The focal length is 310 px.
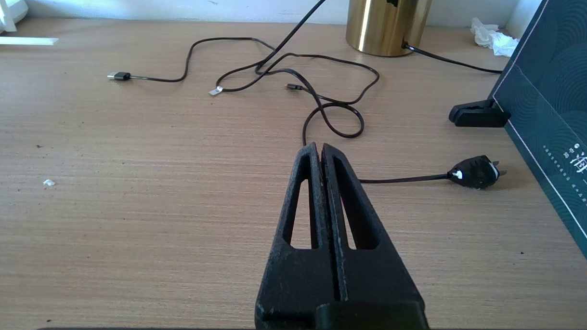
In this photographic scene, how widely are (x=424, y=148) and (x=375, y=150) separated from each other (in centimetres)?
5.6

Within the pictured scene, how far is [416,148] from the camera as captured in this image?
34.4 centimetres

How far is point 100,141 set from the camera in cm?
34.5

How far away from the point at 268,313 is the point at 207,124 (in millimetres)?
324

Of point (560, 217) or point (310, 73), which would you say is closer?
point (560, 217)

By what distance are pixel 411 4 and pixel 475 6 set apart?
0.187 m

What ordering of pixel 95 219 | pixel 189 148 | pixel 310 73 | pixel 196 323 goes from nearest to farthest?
1. pixel 196 323
2. pixel 95 219
3. pixel 189 148
4. pixel 310 73

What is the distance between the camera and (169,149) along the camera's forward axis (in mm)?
337

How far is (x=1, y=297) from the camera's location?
23.1cm

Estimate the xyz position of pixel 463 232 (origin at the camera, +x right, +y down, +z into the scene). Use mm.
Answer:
(151, 60, 273)

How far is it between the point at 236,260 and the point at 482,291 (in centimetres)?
19.5

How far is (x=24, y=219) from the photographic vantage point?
27.6 cm

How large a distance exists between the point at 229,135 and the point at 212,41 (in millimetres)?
231

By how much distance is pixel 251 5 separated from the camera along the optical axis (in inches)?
20.94

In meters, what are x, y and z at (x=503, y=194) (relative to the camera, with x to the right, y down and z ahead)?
(0.208, 0.029, 0.303)

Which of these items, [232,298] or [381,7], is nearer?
[232,298]

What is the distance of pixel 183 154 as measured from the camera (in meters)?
0.332

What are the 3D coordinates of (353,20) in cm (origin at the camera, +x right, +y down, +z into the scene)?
(9.1, -22.0, 46.9)

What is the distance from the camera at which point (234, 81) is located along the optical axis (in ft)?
1.401

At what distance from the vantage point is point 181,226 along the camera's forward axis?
0.272m

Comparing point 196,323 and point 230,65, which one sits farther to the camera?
point 230,65

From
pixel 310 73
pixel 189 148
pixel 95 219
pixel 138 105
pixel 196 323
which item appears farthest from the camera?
pixel 310 73

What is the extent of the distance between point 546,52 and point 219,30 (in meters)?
0.455
